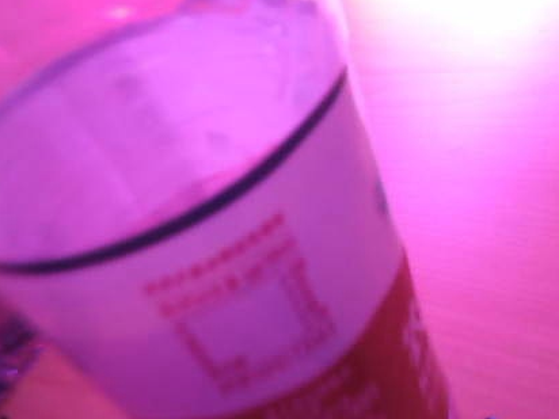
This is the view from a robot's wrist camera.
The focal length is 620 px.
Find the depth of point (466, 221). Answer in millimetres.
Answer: about 230 millimeters
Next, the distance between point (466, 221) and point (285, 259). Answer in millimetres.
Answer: about 165 millimeters
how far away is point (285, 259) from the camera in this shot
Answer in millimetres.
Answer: about 81 millimeters
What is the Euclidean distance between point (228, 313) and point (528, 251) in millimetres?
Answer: about 159 millimeters
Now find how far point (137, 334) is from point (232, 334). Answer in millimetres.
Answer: about 12 millimeters
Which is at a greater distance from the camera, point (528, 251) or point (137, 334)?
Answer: point (528, 251)
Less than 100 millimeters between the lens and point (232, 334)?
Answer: yes
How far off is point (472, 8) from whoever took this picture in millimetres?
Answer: about 343 millimeters
